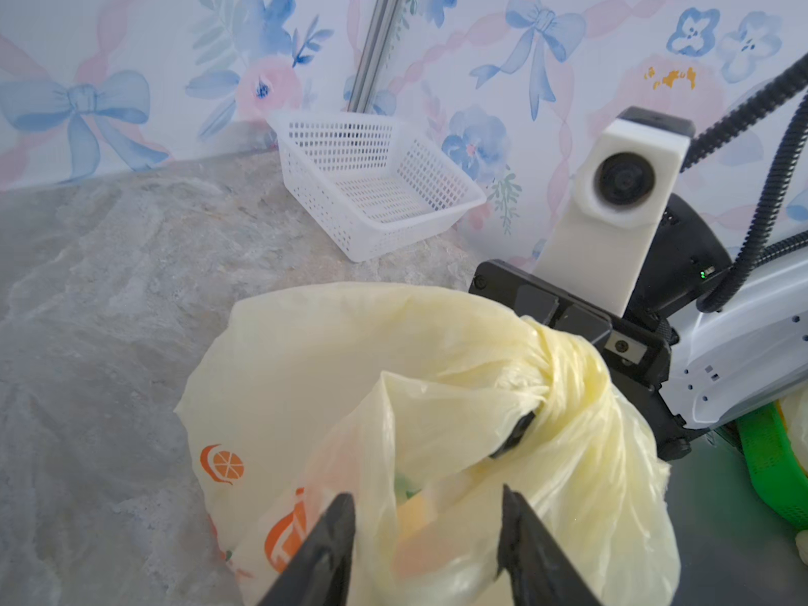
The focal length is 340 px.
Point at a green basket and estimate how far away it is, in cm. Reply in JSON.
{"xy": [782, 485], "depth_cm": 62.0}
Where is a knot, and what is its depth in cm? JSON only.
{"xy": [82, 94], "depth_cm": 39.4}
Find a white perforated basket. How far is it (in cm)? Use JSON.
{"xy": [378, 185], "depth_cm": 72.1}
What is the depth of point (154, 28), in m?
0.41
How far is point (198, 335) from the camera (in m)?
0.37
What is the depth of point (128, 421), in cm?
29.5
